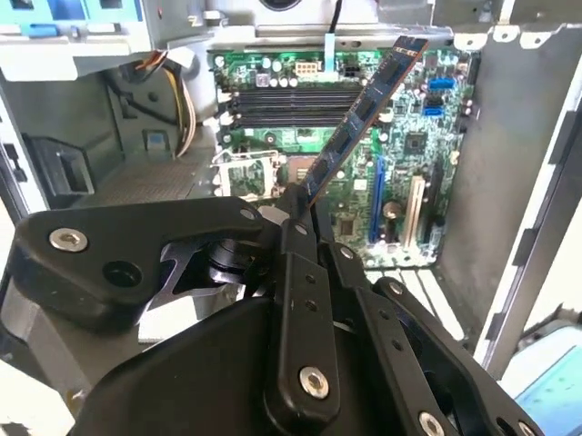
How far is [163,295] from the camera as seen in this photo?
9.0cm

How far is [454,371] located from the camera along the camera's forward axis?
0.088 meters

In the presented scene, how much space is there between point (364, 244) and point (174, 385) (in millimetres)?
383

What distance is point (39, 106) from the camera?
0.233 metres

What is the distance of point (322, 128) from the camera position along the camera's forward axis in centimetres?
35.8

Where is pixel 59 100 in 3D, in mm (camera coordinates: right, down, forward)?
(-169, -86, 260)

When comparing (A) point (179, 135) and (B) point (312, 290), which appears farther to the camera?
(A) point (179, 135)

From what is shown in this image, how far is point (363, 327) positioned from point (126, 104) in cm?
35.3

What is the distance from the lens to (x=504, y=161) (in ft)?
0.978

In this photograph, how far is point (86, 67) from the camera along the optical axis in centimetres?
20.7

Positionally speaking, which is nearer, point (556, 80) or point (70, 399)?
point (70, 399)

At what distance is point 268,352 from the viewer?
0.234ft

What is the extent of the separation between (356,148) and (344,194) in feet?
0.175

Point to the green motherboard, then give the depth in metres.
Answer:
(405, 146), 0.366 metres

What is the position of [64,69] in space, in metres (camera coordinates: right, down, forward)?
(-0.125, -0.082, 0.197)

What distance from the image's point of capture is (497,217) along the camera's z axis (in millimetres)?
309

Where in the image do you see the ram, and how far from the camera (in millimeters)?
(359, 119), 144 millimeters

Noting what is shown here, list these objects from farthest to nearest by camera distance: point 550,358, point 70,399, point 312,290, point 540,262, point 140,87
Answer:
point 550,358 → point 140,87 → point 540,262 → point 312,290 → point 70,399

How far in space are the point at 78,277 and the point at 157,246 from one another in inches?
0.76
